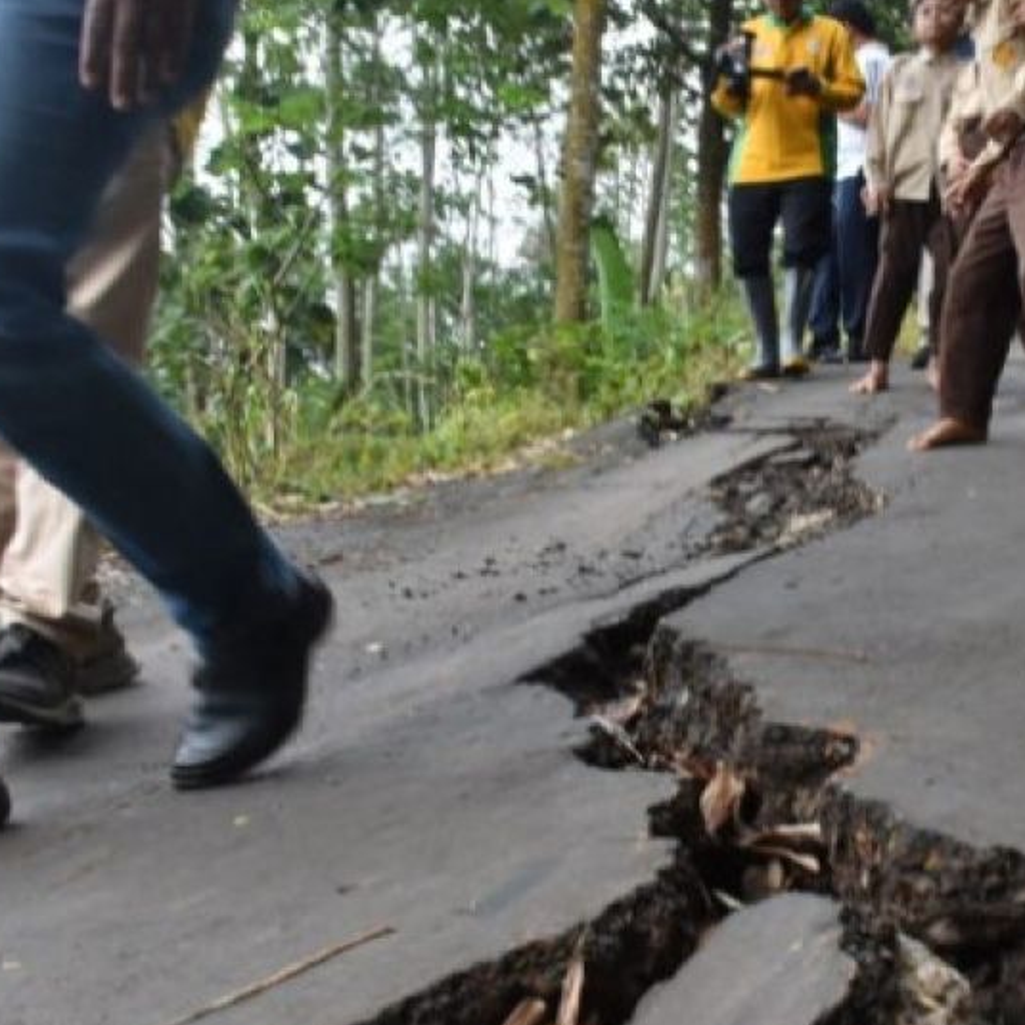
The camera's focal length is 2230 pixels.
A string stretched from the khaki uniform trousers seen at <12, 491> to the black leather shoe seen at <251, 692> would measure 0.65 m.
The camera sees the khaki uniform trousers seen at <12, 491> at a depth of 2.90 m.
